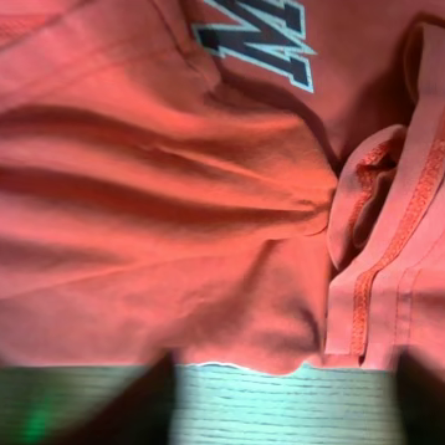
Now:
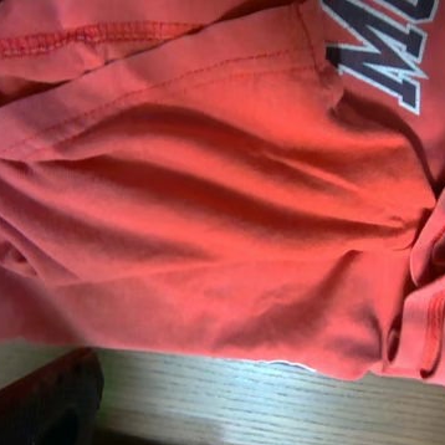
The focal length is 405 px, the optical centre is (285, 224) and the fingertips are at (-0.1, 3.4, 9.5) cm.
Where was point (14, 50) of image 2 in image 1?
out of view
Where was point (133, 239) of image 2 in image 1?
[34, 248]
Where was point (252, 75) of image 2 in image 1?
[121, 63]
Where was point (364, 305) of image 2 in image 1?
[291, 296]
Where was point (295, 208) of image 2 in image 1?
[199, 201]
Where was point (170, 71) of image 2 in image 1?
[40, 67]
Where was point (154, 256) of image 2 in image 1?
[59, 265]
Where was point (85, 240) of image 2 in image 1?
out of view
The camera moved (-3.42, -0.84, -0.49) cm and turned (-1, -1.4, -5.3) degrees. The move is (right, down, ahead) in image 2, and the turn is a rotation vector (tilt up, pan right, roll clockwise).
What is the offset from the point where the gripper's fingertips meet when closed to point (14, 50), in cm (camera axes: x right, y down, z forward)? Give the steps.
Match in image 1: out of view, so can't triangulate
Depth by eye ≈ 14.4 cm
Right of the camera ≈ -9.8 cm
Down from the camera ≈ -6.3 cm
Offset = (right, down, depth) − fingertips = (-9.8, -6.3, 14.4) − (-0.1, 3.4, 9.5) = (-9.7, -9.7, 4.9) cm
Between the fingers? no
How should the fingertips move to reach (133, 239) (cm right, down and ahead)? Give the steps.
Match in image 1: (34, 248)
Lens distortion: small
Without the rotation = (34, 248) rotated by (1, 1.4, 5.3) degrees = (47, 218)
Disparity in x = 47 − 133 = -86 px
Pixels from centre = 47 − 285 = -238 px
Depth = (focal length × move right − pixels from centre × move ahead) ÷ disparity = (405 × (-3.42) − (-238) × (-0.49)) ÷ (-86) = (-1385.1 − 116.62) ÷ (-86) = -1501.72 ÷ (-86) = 17.5 cm
Right of the camera = (x − centre x) × depth ÷ focal length = (133 − 285) × 17.5 ÷ 405 = -6.6 cm
Down from the camera = (y − centre y) × depth ÷ focal length = (239 − 224) × 17.5 ÷ 405 = 0.6 cm
Offset = (right, down, depth) − fingertips = (-6.6, 0.6, 17.5) − (-0.1, 3.4, 9.5) = (-6.5, -2.8, 8.0) cm
Between the fingers? no
